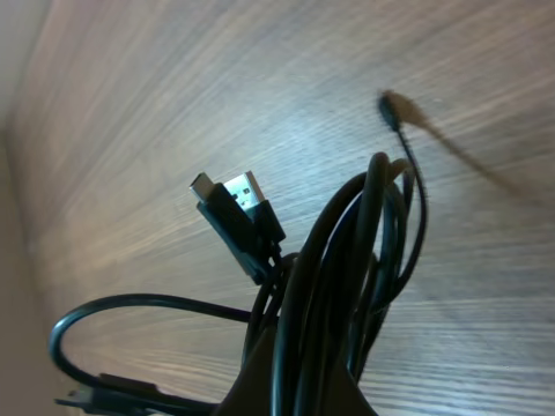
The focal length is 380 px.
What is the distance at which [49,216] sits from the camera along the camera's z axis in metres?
0.708

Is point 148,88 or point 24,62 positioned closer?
point 148,88

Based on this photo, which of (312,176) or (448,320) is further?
(312,176)

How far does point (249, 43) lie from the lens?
0.276 metres

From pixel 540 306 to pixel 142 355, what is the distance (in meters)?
0.465

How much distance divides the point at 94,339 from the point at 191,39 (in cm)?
51.9

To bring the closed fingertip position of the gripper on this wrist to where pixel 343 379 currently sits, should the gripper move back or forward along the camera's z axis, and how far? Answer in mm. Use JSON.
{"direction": "back", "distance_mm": 30}

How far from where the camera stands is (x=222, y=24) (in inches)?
11.59

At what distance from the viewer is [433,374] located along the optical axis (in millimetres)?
208

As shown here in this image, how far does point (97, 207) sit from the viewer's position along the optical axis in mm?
532

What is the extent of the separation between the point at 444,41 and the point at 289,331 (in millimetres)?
169

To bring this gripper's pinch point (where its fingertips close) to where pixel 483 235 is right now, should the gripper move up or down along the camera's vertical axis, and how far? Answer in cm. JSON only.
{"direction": "up", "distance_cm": 2.1}

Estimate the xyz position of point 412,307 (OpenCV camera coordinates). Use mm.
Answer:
(78, 58, 212)

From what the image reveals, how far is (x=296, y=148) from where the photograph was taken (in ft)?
0.846

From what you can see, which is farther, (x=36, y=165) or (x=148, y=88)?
(x=36, y=165)

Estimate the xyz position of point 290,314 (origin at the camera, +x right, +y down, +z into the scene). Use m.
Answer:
(0.003, 0.022, 0.077)

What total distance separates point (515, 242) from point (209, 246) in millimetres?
250

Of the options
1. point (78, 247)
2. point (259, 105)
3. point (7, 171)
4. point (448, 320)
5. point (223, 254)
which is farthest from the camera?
point (7, 171)

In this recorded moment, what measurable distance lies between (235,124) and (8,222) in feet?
2.623

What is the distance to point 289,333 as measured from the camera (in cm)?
7.5

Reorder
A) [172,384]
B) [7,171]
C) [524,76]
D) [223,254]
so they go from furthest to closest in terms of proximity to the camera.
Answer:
[7,171]
[172,384]
[223,254]
[524,76]

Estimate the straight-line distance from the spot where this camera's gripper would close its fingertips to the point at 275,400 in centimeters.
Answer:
3.2

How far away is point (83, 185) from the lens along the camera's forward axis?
55.7 cm

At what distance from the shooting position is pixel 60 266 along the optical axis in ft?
2.293

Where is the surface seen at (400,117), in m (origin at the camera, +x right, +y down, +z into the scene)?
(0.067, -0.050, 0.201)

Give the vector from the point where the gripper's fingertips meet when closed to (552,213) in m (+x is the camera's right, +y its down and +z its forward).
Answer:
(0.116, -0.032, 0.062)

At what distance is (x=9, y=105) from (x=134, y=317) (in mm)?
587
